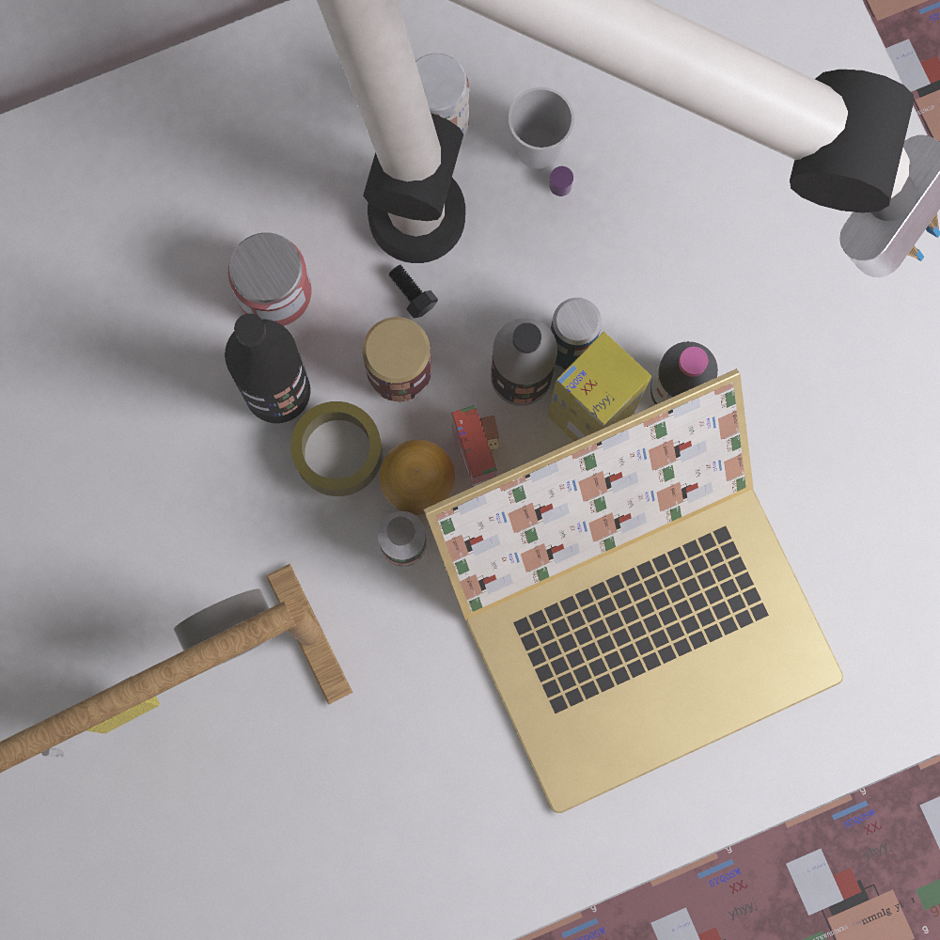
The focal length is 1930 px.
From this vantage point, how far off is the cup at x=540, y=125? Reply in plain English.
From the viewpoint of this photo, the cup at x=540, y=125 is 2.25 meters away.
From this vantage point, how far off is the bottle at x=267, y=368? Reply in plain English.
Looking through the camera, the bottle at x=267, y=368 is about 1.99 meters away.
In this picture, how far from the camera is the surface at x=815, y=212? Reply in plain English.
The depth of the surface at x=815, y=212 is 2.24 meters.
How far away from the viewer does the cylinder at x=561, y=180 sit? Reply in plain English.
The cylinder at x=561, y=180 lies at roughly 2.22 meters from the camera.
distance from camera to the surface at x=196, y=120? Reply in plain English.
The surface at x=196, y=120 appears at a camera distance of 2.26 meters.
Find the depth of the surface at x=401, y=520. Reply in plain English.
From the lens, the surface at x=401, y=520 is about 2.07 meters away.
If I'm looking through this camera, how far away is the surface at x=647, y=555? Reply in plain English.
The range from the camera to the surface at x=647, y=555 is 2.16 meters.
